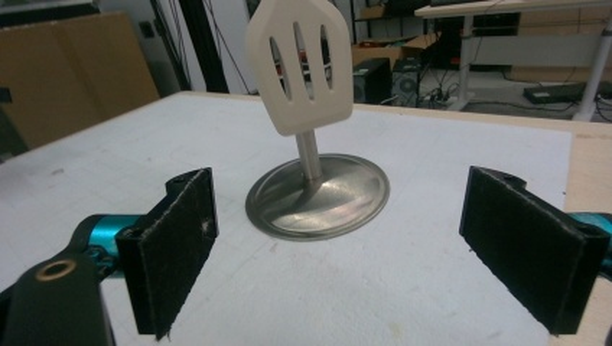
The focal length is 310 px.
Nearer to camera: the spot at [166, 147], or the spatula located at [300, 65]?
=> The spatula located at [300, 65].
Is the spot at [130, 136] more distant from the camera than 30 cm? Yes or no?
=> Yes.
Guess how far the spot at [370, 178] is from the lens. Answer in cm. A rough figure will do.
=> 32 cm.
Which one is less deep in the scene, the spot at [511, 228] or the spot at [324, 218]?
=> The spot at [511, 228].
Please identify which of the spot at [15, 72] and the spot at [368, 251] is nearest the camera.
=> The spot at [368, 251].
